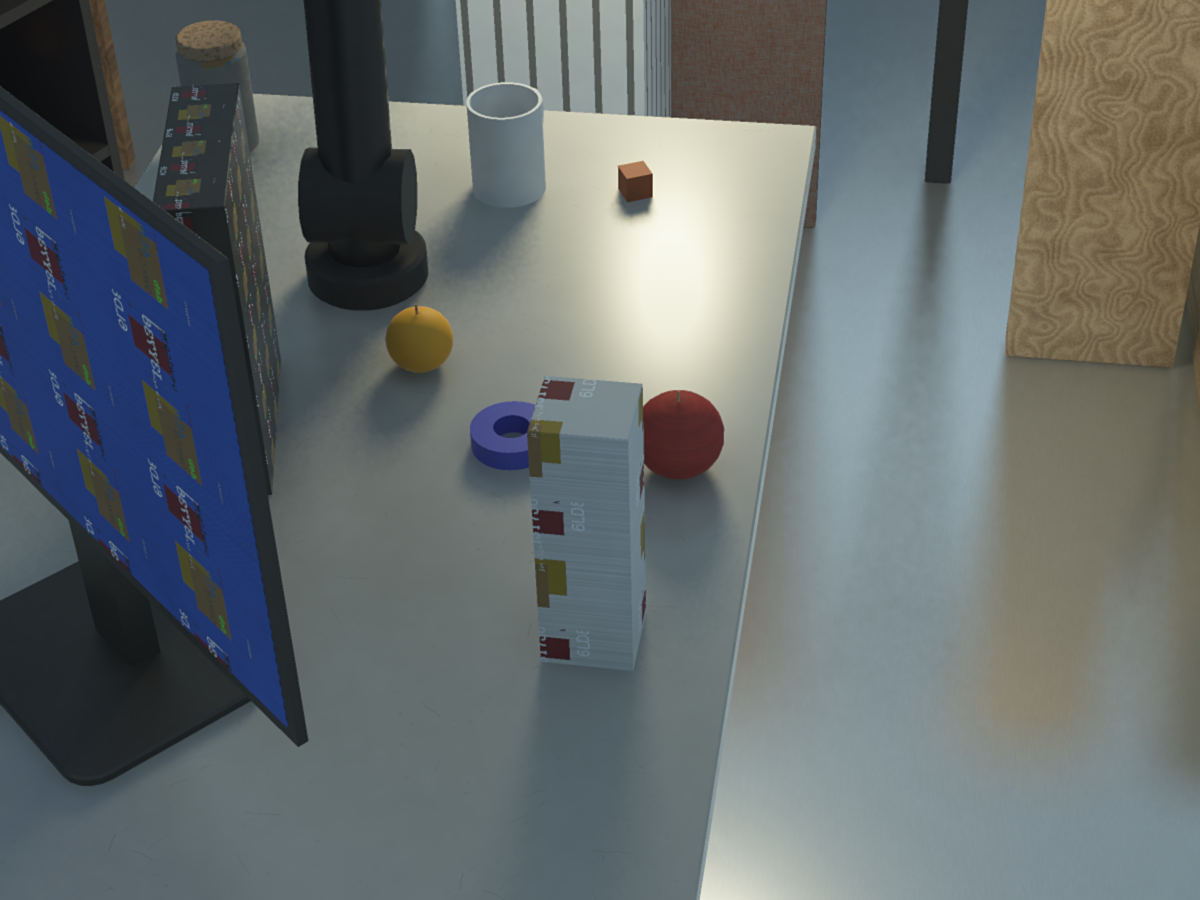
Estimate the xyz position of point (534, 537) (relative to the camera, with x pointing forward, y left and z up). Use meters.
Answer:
(1.456, 0.047, -0.063)

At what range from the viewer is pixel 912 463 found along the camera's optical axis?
125.76 inches

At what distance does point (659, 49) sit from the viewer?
11.157 feet

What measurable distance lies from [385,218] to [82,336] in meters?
0.622

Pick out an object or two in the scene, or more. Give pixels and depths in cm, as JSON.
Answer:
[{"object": "cube", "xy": [635, 181], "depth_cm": 203.5}]

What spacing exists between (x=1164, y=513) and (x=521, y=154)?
147.8 centimetres

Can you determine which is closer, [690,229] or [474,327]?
[474,327]

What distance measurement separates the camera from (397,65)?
168.25 inches

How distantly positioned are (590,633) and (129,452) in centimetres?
39.0

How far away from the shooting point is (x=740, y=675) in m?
2.837

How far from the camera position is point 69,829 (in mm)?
1417

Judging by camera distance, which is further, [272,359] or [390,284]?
[390,284]

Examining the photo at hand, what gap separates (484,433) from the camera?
67.94 inches

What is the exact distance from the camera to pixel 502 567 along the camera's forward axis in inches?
63.78

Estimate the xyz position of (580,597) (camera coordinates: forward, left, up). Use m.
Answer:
(1.486, 0.014, -0.108)

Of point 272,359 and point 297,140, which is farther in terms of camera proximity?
point 297,140

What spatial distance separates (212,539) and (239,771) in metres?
0.284

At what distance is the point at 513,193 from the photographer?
6.675 ft
